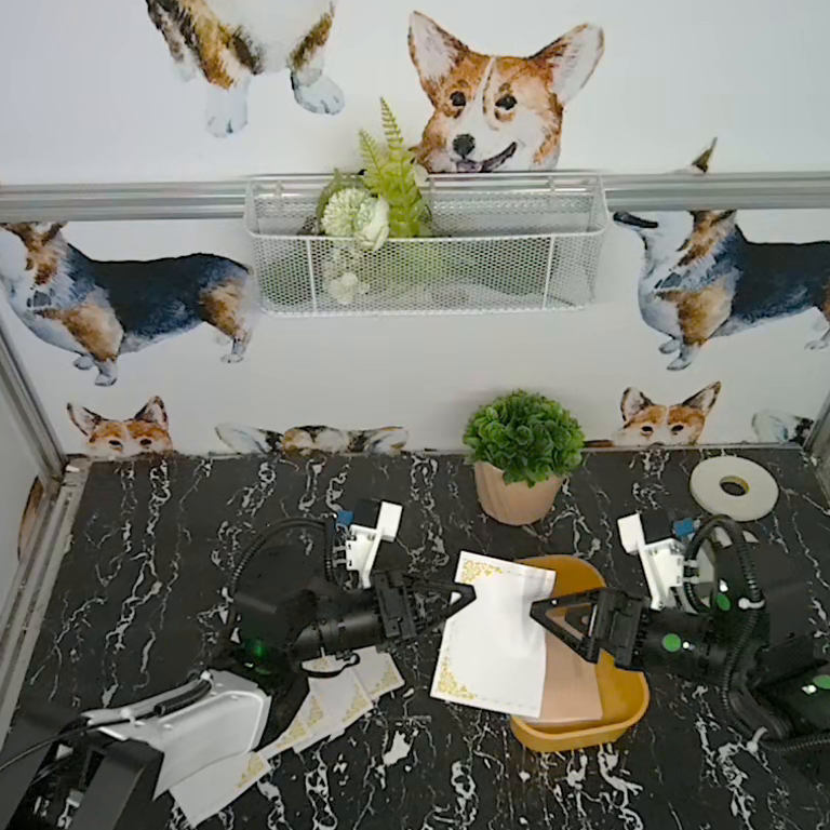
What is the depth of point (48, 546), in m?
1.162
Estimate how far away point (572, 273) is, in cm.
97.5
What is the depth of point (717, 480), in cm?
120.8
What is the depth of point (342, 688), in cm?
96.4
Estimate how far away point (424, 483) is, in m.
1.207
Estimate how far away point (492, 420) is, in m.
1.044
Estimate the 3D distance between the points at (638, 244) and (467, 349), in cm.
25.9
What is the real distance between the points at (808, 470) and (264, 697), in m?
0.958
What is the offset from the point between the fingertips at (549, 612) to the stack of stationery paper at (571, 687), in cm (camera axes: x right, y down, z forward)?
6.2, 11.3, 20.2
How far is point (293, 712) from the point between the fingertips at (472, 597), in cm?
20.5
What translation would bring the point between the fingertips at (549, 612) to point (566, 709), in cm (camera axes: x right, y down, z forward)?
5.2, 13.4, 17.8
